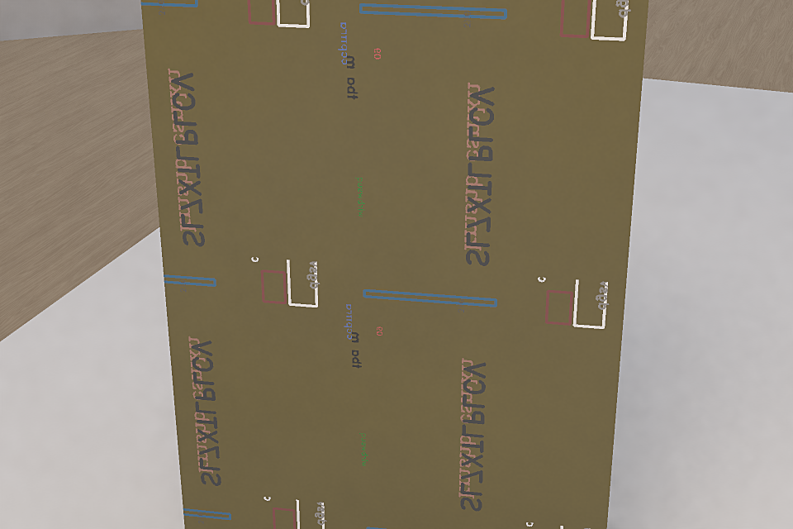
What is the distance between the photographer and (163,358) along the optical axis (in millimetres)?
439

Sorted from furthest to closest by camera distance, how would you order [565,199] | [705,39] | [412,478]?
[705,39], [412,478], [565,199]

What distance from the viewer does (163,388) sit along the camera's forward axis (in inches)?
16.54

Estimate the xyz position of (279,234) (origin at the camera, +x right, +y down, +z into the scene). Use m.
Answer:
(-0.024, -0.006, 0.264)

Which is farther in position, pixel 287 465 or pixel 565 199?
pixel 287 465

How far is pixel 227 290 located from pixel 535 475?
77 mm

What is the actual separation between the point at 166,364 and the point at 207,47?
0.668 ft

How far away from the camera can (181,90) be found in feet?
0.84

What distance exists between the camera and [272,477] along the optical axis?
0.950 ft

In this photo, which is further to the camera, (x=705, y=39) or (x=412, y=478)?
(x=705, y=39)

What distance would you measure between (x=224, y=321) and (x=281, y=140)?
4.4cm

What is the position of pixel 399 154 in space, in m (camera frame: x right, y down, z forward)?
(0.001, -0.022, 0.253)

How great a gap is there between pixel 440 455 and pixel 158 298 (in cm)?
22.6

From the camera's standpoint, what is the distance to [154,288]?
489 millimetres

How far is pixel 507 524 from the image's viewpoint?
0.28m

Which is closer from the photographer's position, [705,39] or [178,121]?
[178,121]

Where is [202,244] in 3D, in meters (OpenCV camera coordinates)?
(-0.040, -0.004, 0.268)

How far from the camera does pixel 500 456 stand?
277 mm

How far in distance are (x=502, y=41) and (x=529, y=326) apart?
5.9 centimetres

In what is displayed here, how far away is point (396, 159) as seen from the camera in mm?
253

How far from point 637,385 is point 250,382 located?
18.0 centimetres

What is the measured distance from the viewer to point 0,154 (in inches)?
95.02

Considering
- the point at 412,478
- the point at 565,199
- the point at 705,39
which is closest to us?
the point at 565,199
